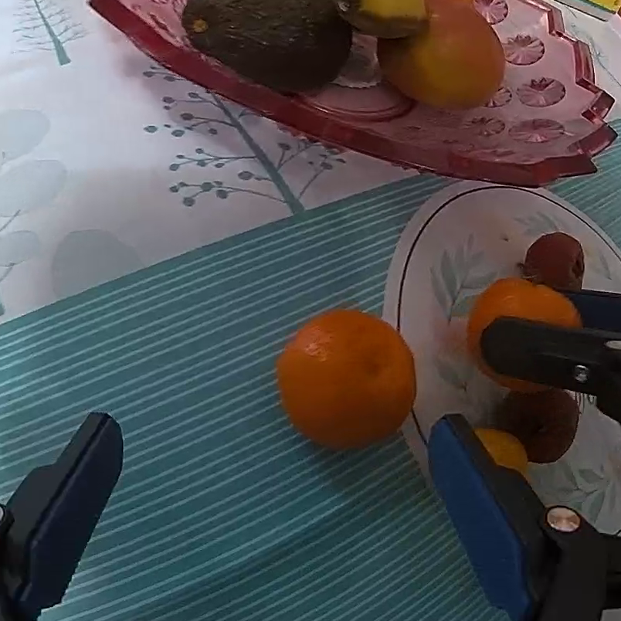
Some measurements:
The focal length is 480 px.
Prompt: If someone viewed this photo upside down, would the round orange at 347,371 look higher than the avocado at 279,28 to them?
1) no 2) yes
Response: 2

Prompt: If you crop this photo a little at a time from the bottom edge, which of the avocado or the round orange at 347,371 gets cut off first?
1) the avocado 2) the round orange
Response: 2

